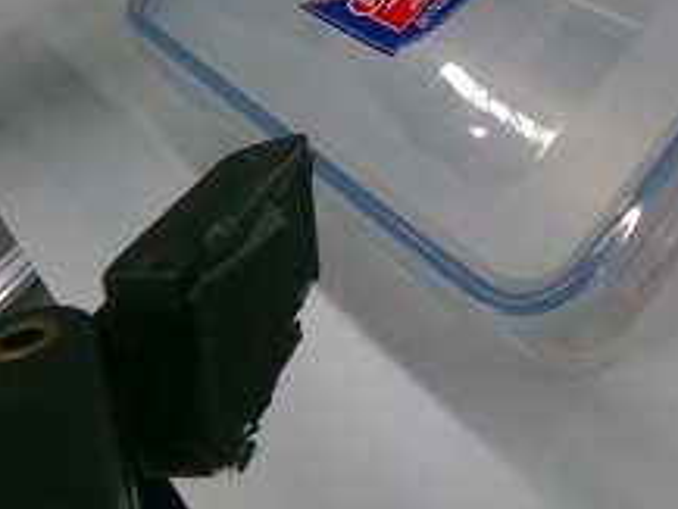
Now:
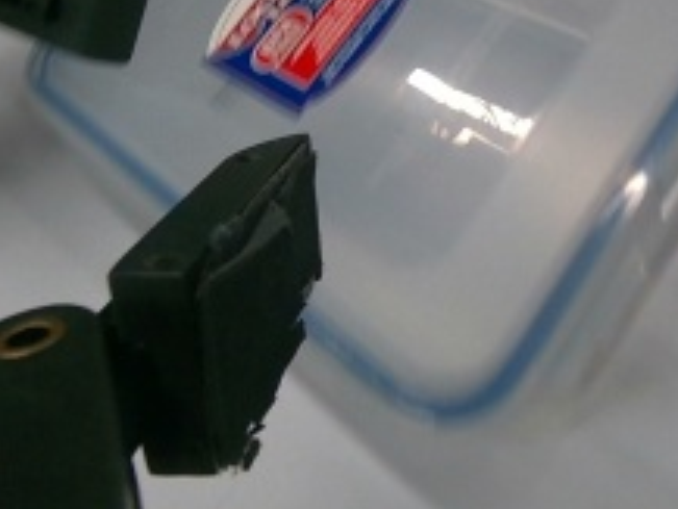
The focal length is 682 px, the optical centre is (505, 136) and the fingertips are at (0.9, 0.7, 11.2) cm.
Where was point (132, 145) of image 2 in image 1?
[229, 72]
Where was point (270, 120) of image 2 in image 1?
[361, 59]
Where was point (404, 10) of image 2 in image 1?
out of view
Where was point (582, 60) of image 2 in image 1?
[642, 36]
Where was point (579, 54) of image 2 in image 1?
[640, 31]
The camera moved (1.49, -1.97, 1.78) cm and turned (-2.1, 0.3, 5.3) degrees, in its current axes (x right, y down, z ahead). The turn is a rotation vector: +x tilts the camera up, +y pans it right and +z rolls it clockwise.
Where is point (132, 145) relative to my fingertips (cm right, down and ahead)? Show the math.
Same point in image 1: (229, 72)
Lens distortion: small
Corrected for the turn = (229, 72) rotated by (2.1, -0.3, -5.3) degrees = (218, 73)
Disparity in x = 218 - 132 = 86 px
Pixels from centre = 218 - 505 = -287 px
Depth = (focal length * move right - pixels from centre * move ahead) / disparity = (682 * 1.49 - (-287) * 1.78) / 86 = (1016.18 - (-510.86)) / 86 = 1527.04 / 86 = 17.8 cm
Right of the camera = (x - centre x) * depth / focal length = (132 - 505) * 17.8 / 682 = -9.7 cm
Down from the camera = (y - centre y) * depth / focal length = (145 - 136) * 17.8 / 682 = 0.2 cm
From the fingertips = (right, down, depth) - fingertips = (-9.7, 0.2, 17.8) - (0.9, 0.7, 11.2) = (-10.6, -0.5, 6.6) cm
Between the fingers? no
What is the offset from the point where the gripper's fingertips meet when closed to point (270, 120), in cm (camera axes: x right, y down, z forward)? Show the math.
Same point in image 1: (361, 59)
Lens distortion: small
Corrected for the turn = (361, 59) rotated by (2.1, -0.3, -5.3) degrees = (349, 47)
Disparity in x = 349 - 270 = 79 px
Pixels from centre = 349 - 505 = -156 px
Depth = (focal length * move right - pixels from centre * move ahead) / disparity = (682 * 1.49 - (-156) * 1.78) / 79 = (1016.18 - (-277.68)) / 79 = 1293.86 / 79 = 16.4 cm
Right of the camera = (x - centre x) * depth / focal length = (270 - 505) * 16.4 / 682 = -5.7 cm
Down from the camera = (y - centre y) * depth / focal length = (120 - 136) * 16.4 / 682 = -0.4 cm
From the fingertips = (right, down, depth) - fingertips = (-5.7, -0.4, 16.4) - (0.9, 0.7, 11.2) = (-6.6, -1.1, 5.2) cm
Between the fingers? no
